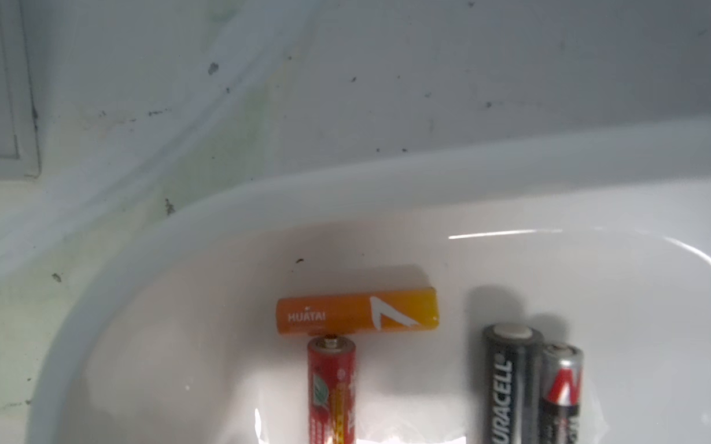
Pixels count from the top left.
1. Estimate the distance from the camera to the spot at x=645, y=376. Measure in cm.
10.9
2. Give an estimate of the distance between the spot at x=460, y=339 and the spot at x=49, y=288. Measure in cm.
13.2
3. Depth estimate for the spot at x=339, y=411, please. Measure in cm.
10.7
